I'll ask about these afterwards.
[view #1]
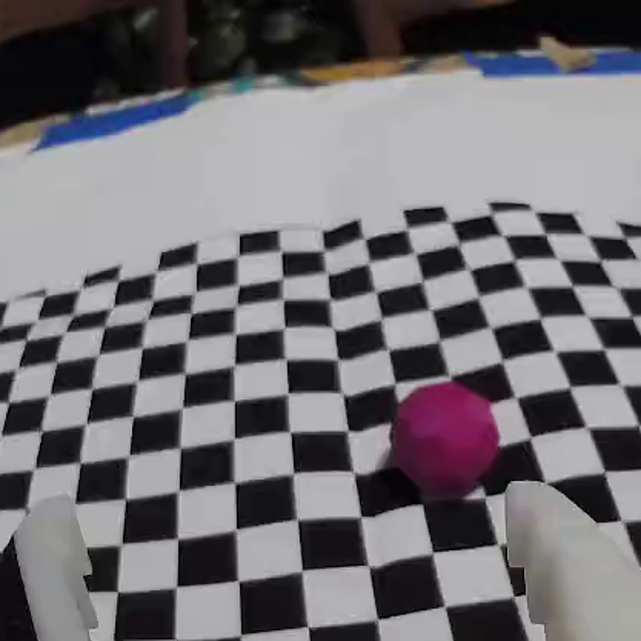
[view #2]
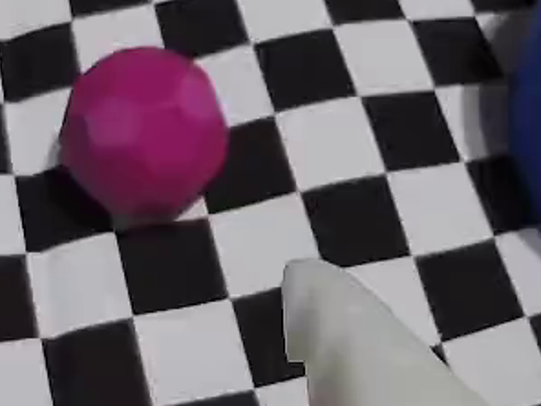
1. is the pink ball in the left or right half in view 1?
right
